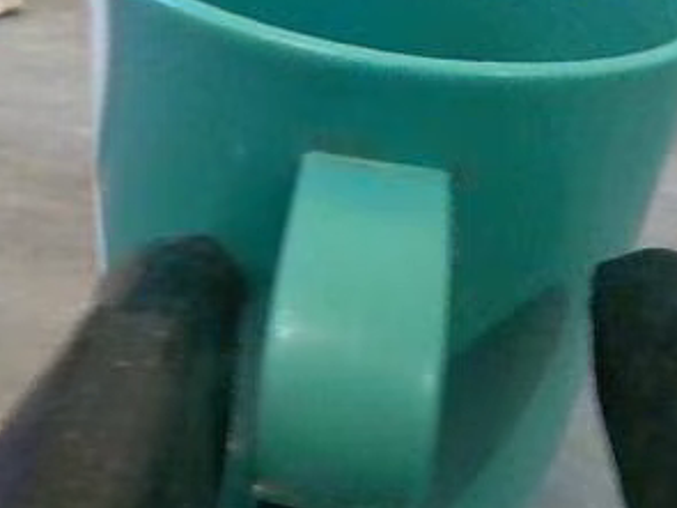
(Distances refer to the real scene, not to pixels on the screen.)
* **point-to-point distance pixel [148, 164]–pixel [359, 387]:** 5 cm
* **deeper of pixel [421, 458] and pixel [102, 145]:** Pixel [102, 145]
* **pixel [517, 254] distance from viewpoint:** 10 cm
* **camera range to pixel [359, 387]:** 7 cm
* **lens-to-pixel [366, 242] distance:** 8 cm
